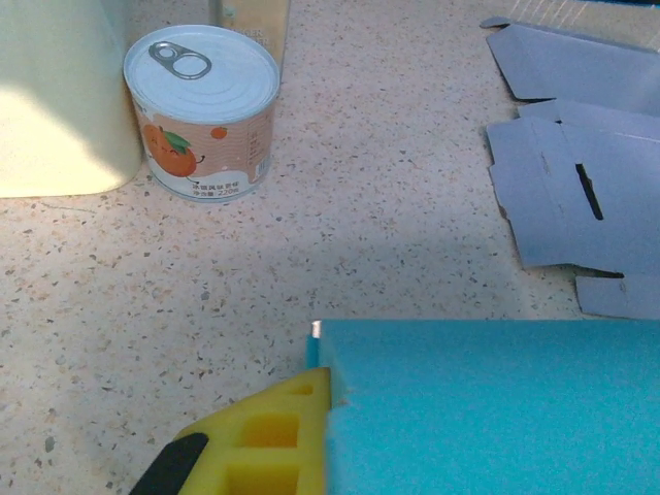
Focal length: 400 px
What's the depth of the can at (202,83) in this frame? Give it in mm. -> 198 millimetres
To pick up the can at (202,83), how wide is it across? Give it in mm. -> 66 millimetres
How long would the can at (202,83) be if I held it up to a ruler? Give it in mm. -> 95 millimetres
